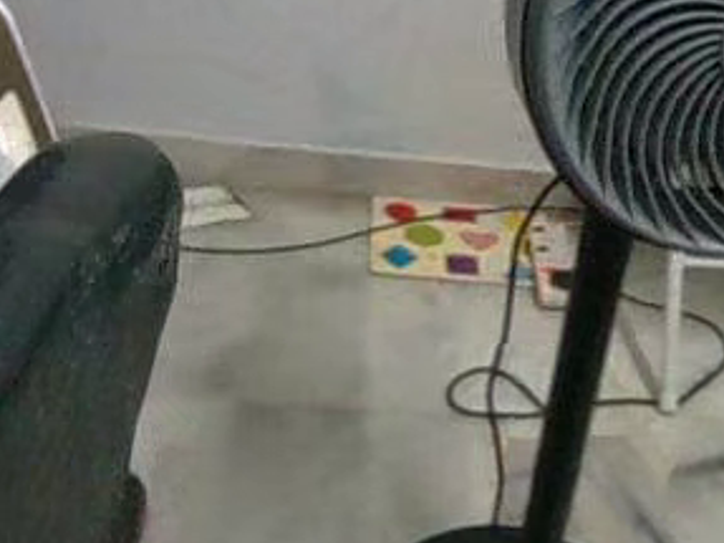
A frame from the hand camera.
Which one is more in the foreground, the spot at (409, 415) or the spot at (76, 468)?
the spot at (76, 468)

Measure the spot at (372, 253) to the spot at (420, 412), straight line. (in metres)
approximately 0.304 m

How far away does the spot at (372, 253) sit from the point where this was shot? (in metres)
approximately 1.461 m

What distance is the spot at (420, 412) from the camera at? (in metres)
approximately 1.229 m

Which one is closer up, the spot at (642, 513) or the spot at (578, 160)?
the spot at (578, 160)

